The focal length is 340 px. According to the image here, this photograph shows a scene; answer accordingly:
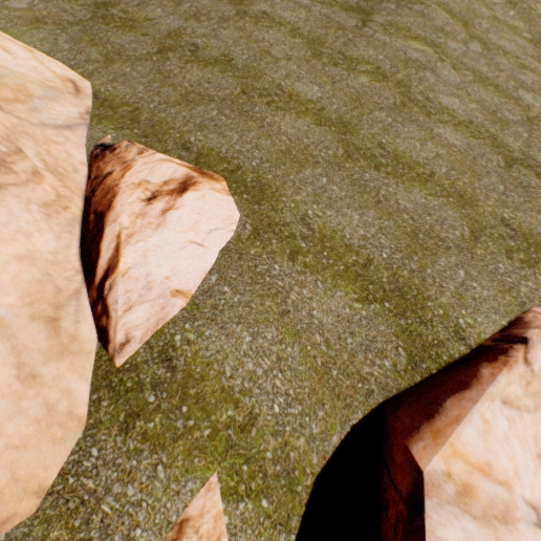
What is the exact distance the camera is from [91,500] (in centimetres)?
348

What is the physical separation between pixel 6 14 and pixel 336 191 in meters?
11.3

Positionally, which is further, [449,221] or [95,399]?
[449,221]

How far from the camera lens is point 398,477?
3588 millimetres

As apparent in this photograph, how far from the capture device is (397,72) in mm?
9305

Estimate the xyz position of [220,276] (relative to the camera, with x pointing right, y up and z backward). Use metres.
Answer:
(-0.71, -0.06, -5.01)

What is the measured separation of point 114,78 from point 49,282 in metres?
6.14

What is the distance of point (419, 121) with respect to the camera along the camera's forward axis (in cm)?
810

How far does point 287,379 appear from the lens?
14.5 feet

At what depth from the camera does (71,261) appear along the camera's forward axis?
505 centimetres

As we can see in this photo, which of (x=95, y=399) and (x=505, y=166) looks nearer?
(x=95, y=399)

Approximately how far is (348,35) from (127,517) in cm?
1268

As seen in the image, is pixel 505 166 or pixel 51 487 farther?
pixel 505 166

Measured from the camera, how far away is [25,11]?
10060 mm

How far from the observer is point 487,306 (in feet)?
17.9

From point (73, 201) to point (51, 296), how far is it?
6.43 feet

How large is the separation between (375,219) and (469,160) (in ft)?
11.7

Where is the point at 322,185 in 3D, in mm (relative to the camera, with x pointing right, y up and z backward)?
(1034, 1693, -6415)

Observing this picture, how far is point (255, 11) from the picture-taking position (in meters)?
10.4

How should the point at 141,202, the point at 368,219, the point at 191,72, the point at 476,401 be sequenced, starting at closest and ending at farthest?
the point at 476,401
the point at 141,202
the point at 368,219
the point at 191,72

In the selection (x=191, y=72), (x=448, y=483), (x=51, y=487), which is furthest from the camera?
(x=191, y=72)

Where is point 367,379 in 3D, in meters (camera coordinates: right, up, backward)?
(1.35, -1.48, -4.66)

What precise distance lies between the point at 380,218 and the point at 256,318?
3.11 meters
